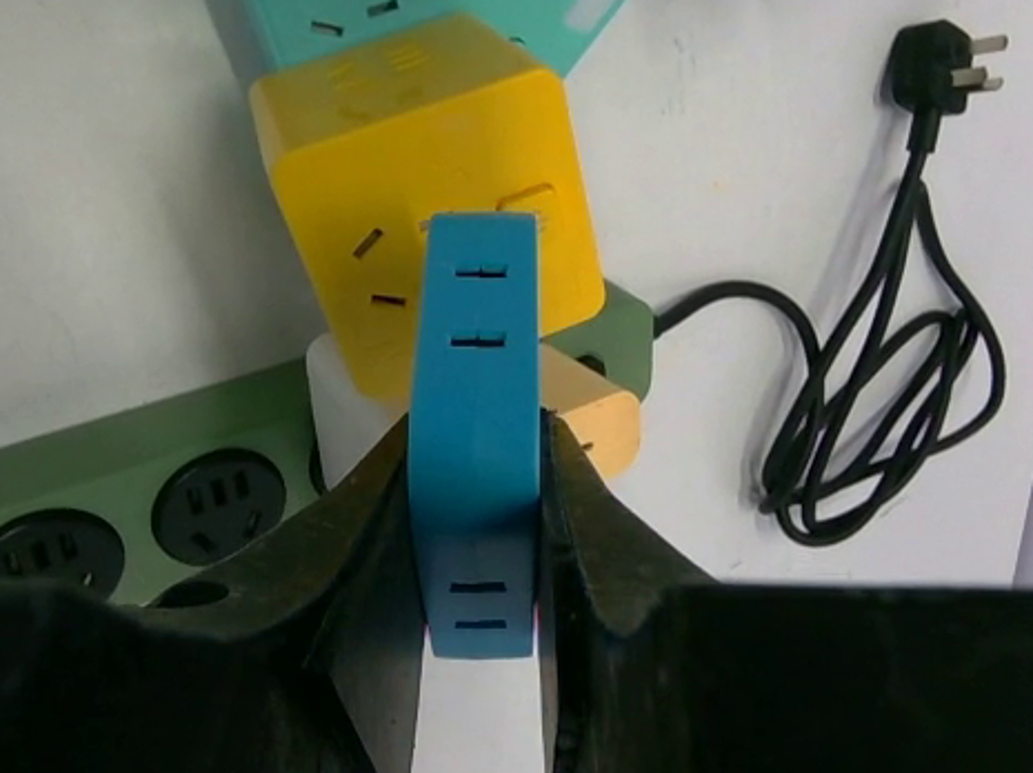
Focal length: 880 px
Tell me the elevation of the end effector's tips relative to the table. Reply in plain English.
The drop is 0.127m.
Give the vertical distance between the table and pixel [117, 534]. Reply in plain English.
It's 0.028m up.
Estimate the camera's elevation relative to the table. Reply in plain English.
It's 0.236m up.
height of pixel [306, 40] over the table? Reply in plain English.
It's 0.031m up.
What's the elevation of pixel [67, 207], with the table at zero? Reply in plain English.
It's 0.000m up.
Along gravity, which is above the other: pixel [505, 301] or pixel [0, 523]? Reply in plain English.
It's pixel [505, 301].
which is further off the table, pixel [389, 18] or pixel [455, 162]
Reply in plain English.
Pixel [455, 162] is higher.
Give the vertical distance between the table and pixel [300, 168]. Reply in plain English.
Its height is 0.083m.
